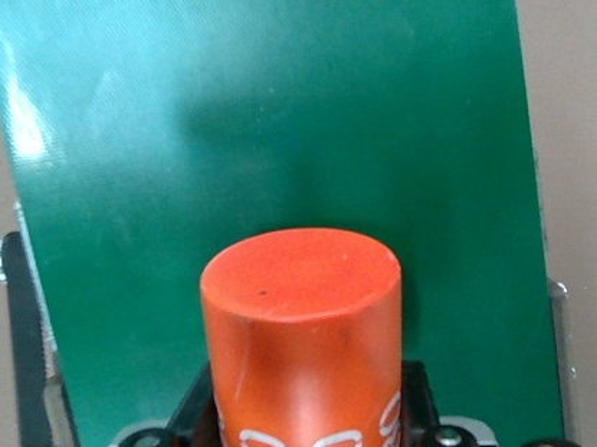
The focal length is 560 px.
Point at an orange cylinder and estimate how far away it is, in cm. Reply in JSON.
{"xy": [302, 332], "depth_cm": 10.9}
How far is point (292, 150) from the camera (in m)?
0.16
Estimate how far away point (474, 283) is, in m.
0.17
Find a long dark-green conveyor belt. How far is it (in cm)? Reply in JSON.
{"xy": [246, 45], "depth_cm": 15.7}
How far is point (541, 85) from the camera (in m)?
0.24
